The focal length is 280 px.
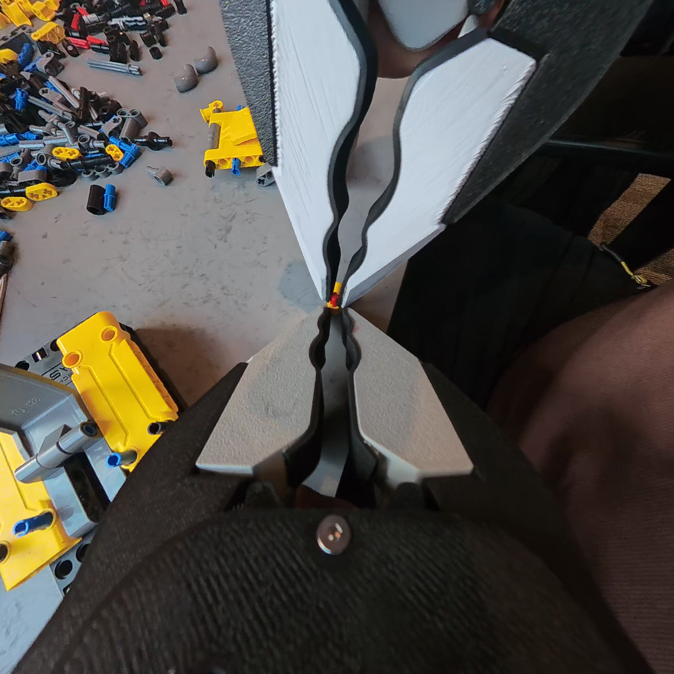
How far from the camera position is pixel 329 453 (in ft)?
0.442

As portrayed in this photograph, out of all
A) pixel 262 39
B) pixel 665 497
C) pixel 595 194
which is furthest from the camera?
pixel 595 194

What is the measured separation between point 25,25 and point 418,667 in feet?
1.360

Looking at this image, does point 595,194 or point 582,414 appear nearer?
point 582,414

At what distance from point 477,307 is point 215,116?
238mm

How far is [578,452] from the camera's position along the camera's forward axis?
137 mm

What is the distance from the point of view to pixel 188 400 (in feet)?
0.468

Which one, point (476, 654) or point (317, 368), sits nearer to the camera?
point (476, 654)

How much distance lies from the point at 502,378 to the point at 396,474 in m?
0.194

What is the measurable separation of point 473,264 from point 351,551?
0.842 feet

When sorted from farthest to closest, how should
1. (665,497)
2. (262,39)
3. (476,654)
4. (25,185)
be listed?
(25,185), (665,497), (262,39), (476,654)

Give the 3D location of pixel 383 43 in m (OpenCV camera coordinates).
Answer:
(0.015, -0.096, 0.093)

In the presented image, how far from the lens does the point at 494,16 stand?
0.210 feet

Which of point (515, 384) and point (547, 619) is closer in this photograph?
point (547, 619)

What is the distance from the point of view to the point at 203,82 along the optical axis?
0.207 m

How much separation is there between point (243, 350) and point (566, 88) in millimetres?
147

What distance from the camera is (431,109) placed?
73 millimetres

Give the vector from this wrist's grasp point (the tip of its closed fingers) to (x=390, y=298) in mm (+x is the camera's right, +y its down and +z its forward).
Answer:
(30, -6, 5)

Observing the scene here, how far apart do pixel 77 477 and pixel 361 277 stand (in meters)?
0.132

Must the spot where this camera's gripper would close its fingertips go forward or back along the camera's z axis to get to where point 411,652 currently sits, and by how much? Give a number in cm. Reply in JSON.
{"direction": "back", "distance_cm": 11.4}

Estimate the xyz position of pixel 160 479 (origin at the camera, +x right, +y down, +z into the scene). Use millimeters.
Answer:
(-39, 31, 62)

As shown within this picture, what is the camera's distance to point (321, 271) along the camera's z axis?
12.3cm

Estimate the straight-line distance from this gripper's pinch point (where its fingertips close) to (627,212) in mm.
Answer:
1310

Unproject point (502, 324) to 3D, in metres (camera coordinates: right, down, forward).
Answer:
(0.139, -0.010, 0.238)

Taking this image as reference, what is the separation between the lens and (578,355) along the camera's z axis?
15.7 cm

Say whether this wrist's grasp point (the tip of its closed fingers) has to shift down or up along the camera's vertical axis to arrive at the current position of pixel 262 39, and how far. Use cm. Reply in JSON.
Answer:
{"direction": "up", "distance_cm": 6.1}

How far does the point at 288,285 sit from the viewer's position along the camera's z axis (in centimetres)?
16.0
